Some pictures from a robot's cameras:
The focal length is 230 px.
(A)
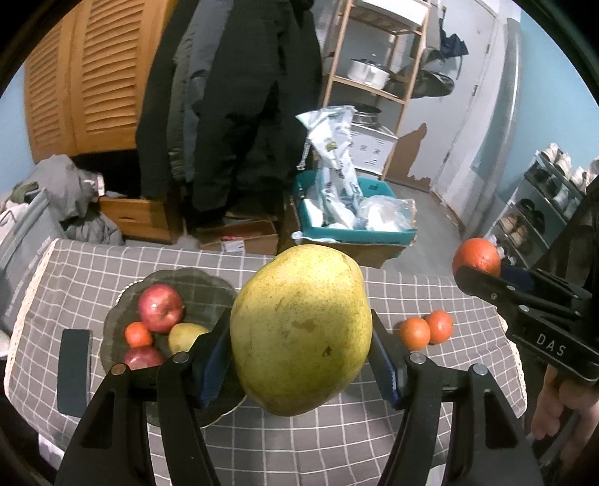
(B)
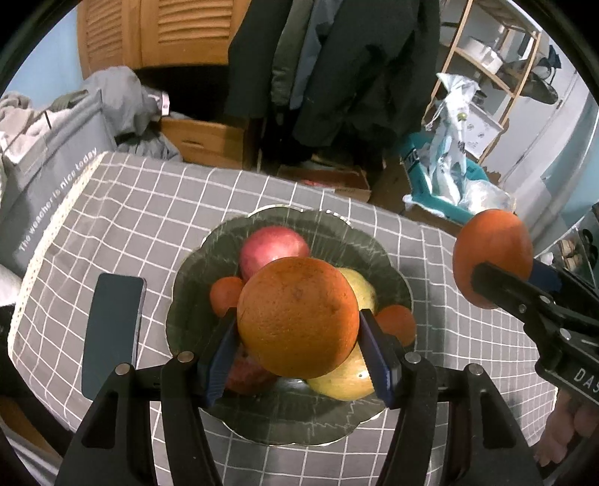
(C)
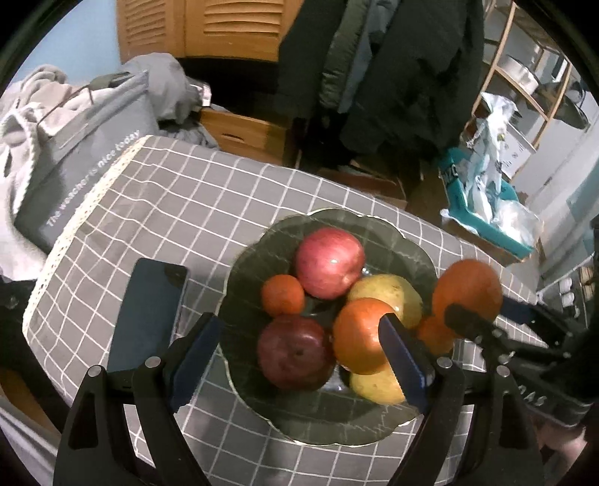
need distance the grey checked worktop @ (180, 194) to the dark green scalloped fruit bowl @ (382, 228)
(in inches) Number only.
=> 10.6
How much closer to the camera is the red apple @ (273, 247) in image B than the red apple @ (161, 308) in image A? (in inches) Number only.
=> 2.5
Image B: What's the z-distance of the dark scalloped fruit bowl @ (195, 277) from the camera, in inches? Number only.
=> 8.3
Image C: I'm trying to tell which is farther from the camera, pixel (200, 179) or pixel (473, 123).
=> pixel (473, 123)
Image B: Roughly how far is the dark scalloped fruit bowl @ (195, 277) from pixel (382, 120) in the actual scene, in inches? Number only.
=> 20.9
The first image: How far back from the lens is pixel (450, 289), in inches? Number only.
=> 18.1
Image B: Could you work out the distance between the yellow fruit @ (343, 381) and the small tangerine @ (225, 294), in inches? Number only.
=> 5.2
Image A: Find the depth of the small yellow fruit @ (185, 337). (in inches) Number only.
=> 9.7
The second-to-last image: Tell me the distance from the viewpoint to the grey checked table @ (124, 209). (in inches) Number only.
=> 10.0
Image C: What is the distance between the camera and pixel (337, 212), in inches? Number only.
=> 9.7
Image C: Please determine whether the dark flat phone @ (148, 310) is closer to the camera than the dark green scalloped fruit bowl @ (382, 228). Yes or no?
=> Yes.
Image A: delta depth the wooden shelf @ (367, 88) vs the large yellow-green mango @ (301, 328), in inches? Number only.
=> 20.8
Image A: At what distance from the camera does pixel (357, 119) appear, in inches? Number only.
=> 29.6
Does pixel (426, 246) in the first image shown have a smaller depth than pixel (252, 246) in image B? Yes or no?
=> No.
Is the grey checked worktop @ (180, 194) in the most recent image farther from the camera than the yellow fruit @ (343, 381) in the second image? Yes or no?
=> Yes.
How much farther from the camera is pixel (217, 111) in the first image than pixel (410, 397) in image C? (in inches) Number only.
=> 13.2
